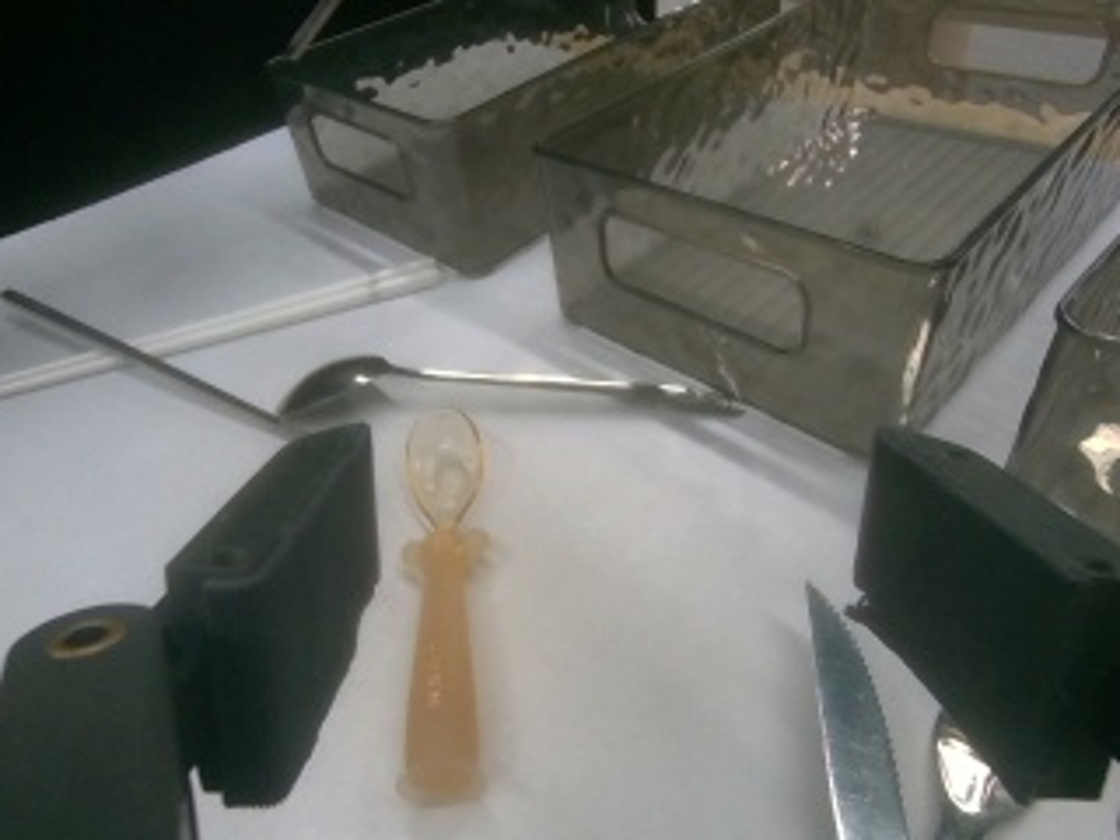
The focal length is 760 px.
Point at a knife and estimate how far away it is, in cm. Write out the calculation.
Pixel: (855, 733)
Endpoints: (821, 718), (879, 708)
Apparent size = √((879 − 821)² + (718 − 708)²) = 59 px
True size ≈ 1.4 cm
Depth = focal length × true size / apparent size = 760 × 1.4 / 59 = 18.0 cm
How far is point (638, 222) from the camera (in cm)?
25.7
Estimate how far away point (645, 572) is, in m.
0.23
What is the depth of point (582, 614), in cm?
22.1
